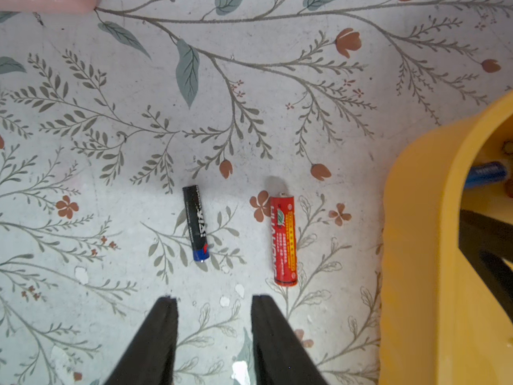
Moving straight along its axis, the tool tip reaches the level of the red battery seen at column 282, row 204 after 2.5 in.
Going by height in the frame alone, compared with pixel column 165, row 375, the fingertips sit higher.
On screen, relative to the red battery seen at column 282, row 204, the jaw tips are lower.
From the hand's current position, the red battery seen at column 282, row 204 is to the right.
